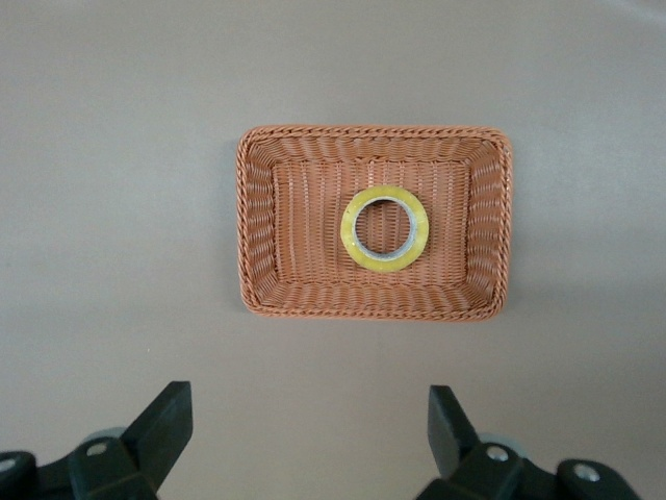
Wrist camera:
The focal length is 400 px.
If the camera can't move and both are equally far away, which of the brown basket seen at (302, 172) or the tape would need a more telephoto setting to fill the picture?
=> the tape
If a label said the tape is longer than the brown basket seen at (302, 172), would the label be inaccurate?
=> yes
